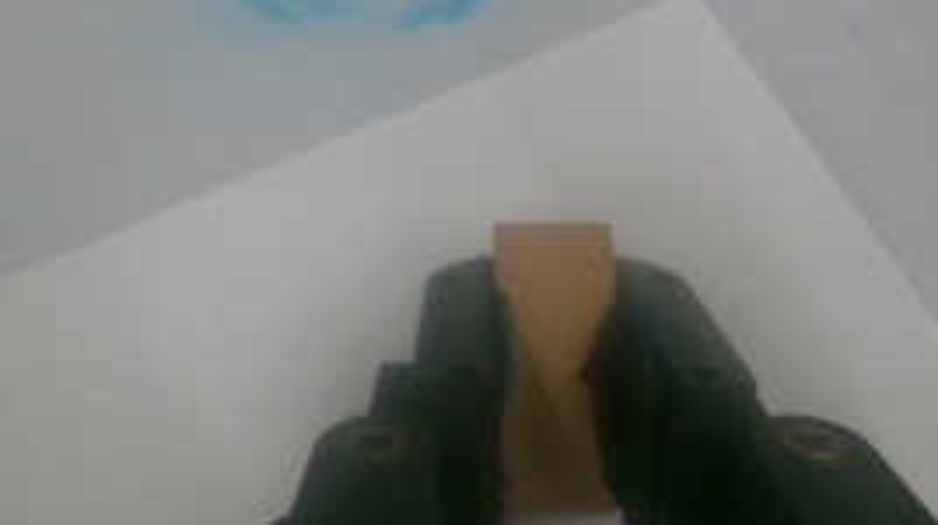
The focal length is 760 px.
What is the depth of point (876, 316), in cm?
11.9
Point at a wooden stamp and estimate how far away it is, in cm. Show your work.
Pixel: (554, 358)
Edge pixels: (556, 225), (556, 512)
Size in pixels = 512 - 225 = 287 px
True size ~ 3.5 cm
Distance from the camera = focal length * true size / size in pixels = 760 * 3.5 / 287 = 9.3 cm
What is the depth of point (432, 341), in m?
0.082
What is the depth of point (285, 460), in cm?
10.8
